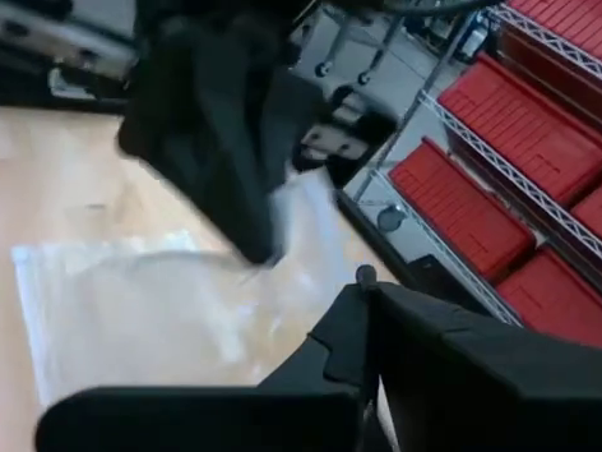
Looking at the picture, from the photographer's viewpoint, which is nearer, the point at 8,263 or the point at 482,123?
the point at 8,263

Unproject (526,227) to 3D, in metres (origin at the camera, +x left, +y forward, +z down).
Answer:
(-0.713, 1.264, 0.006)

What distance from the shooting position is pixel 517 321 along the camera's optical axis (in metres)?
1.206

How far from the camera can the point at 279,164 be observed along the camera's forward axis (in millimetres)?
142

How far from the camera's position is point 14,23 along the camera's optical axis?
0.432ft

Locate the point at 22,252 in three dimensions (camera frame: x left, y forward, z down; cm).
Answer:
(23.5, 36.1, 2.2)

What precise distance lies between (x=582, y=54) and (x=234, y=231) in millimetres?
1222

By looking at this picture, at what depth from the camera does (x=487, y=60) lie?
4.307ft

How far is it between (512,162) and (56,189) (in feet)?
3.796

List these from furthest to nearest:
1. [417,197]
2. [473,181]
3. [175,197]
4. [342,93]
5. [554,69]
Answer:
[417,197] → [473,181] → [554,69] → [175,197] → [342,93]

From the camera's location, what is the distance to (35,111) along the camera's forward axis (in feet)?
1.652

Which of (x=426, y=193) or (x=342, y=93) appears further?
(x=426, y=193)

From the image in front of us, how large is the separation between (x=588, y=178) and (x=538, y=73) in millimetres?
364

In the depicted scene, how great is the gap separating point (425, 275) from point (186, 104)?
30.80 inches

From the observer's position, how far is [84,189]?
1.455 feet

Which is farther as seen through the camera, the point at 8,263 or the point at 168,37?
the point at 8,263

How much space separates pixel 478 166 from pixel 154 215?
1175mm

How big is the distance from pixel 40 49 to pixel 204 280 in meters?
0.298

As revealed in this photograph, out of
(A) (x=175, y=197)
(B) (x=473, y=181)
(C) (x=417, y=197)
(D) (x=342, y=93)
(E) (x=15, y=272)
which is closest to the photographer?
(D) (x=342, y=93)

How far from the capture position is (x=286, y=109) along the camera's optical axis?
0.513 feet

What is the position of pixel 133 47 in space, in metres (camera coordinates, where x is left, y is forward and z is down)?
(0.058, 0.147, -0.062)

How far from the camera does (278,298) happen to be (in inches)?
17.29

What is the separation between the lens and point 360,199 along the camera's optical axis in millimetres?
1689
